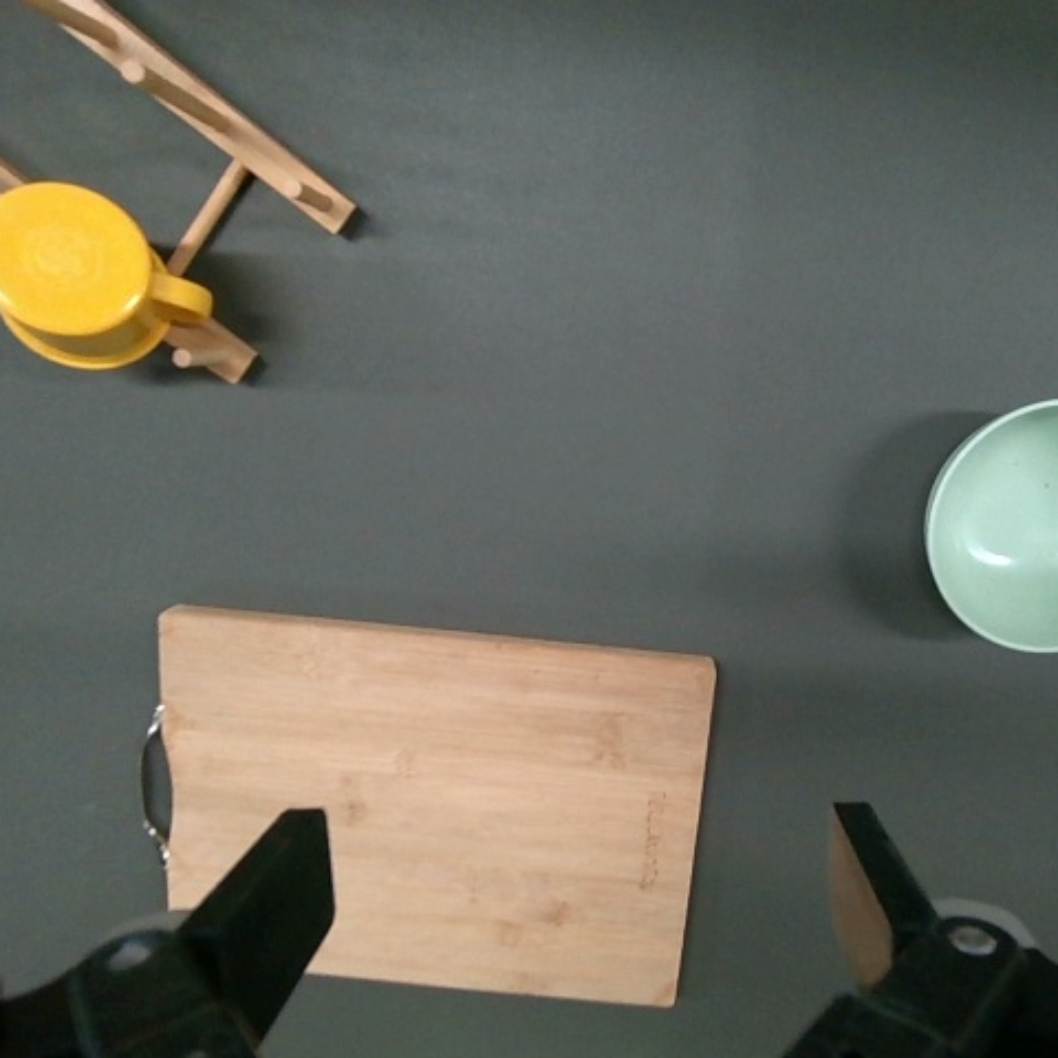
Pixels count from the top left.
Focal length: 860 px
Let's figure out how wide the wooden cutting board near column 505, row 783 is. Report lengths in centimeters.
33 cm
